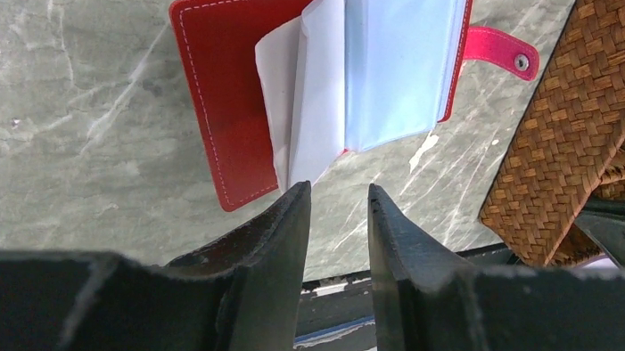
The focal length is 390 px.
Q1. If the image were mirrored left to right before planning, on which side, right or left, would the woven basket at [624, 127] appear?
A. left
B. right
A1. A. left

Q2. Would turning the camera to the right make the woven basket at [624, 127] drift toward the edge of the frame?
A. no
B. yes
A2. A. no

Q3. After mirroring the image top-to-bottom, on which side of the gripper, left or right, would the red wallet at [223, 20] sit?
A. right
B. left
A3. B. left

